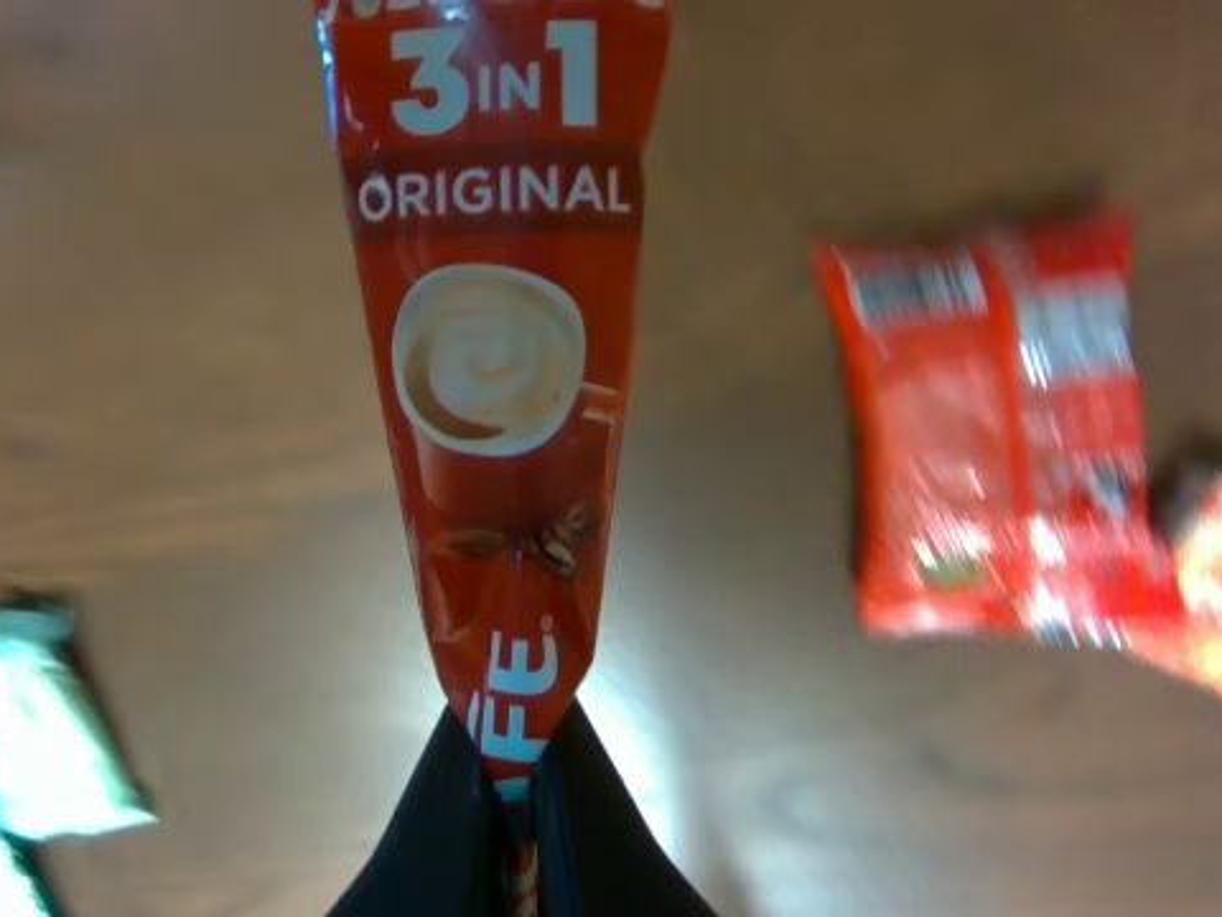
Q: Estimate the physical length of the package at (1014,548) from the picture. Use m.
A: 0.161 metres
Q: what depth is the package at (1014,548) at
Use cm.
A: 31.7 centimetres
